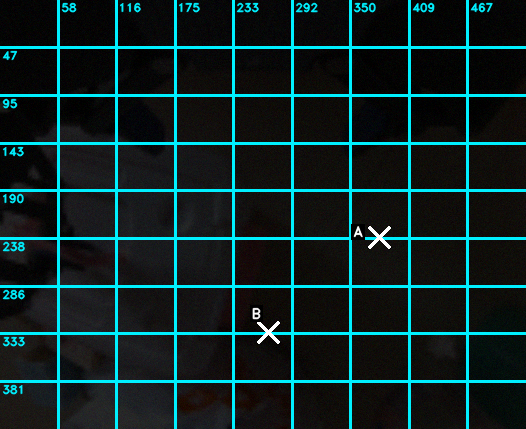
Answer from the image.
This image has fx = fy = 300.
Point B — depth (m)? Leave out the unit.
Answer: 0.384
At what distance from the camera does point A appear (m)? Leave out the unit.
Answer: 0.383
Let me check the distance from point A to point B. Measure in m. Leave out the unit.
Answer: 0.199
